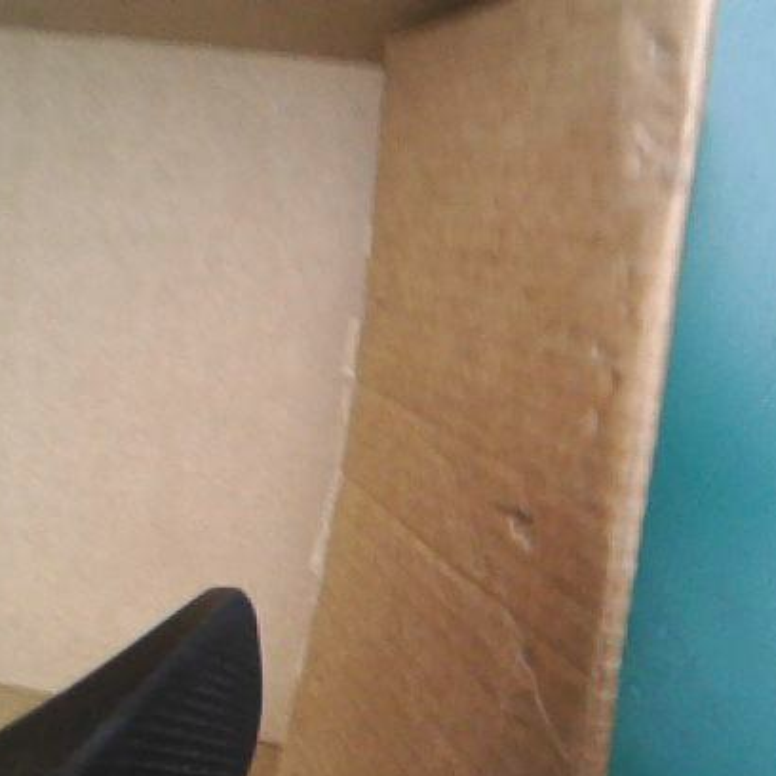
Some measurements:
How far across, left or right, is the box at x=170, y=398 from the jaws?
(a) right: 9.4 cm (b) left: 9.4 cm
b
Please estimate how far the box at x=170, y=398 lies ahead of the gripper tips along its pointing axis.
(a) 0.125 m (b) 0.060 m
a
